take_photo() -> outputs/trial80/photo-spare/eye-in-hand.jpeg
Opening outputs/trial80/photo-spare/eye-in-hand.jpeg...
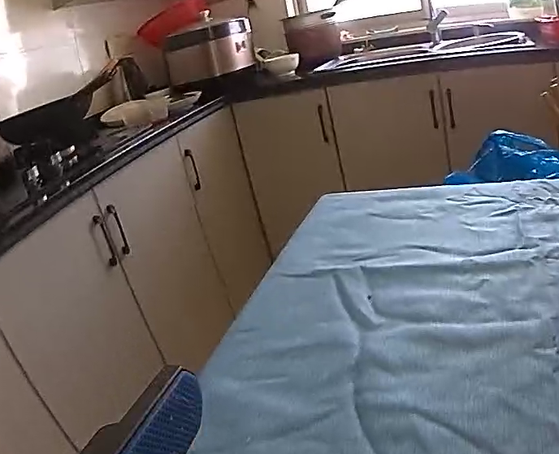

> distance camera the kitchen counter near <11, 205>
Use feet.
3
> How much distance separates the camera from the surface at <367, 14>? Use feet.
7
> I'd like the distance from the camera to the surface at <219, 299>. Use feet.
5
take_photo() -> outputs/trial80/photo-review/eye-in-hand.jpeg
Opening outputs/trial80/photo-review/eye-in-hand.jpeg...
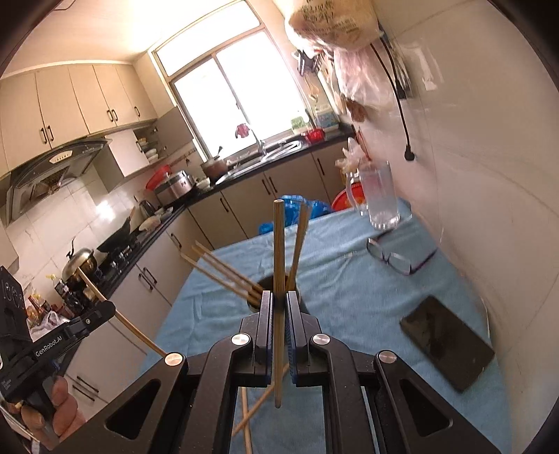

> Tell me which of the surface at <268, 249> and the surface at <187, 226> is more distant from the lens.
surface at <187, 226>
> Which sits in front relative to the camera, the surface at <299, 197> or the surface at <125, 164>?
surface at <299, 197>
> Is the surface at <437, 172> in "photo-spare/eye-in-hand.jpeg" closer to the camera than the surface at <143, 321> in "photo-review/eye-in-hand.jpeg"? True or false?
False
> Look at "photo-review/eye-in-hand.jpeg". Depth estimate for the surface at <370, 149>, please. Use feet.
3
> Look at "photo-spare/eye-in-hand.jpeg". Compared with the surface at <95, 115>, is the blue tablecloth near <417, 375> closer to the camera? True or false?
True
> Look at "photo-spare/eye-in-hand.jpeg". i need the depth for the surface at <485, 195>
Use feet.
2
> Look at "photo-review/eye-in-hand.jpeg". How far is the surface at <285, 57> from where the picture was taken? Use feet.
5
